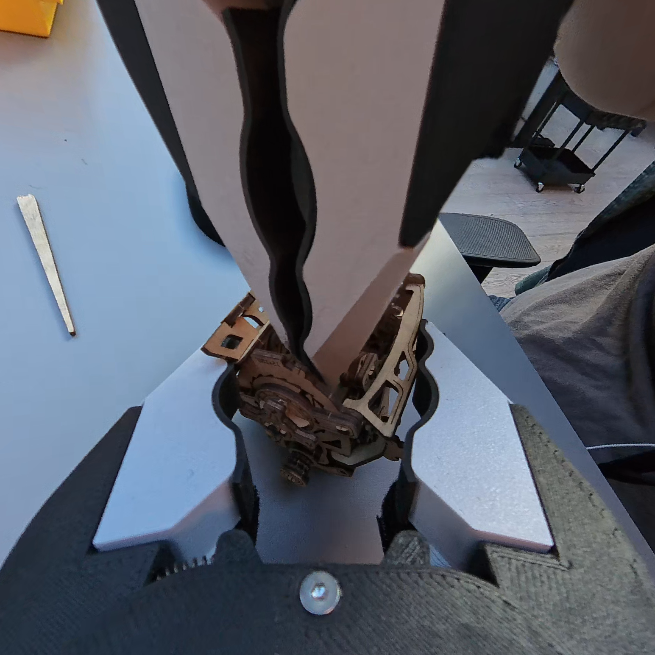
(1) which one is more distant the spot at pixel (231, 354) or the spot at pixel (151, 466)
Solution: the spot at pixel (231, 354)
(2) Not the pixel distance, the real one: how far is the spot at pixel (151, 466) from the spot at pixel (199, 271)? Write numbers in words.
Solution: sixteen centimetres
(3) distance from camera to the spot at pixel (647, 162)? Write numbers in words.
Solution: two hundred fifty-one centimetres
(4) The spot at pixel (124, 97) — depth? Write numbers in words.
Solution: thirty centimetres
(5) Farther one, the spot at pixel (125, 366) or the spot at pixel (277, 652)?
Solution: the spot at pixel (125, 366)
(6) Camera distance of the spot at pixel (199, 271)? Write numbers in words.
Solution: twenty-one centimetres
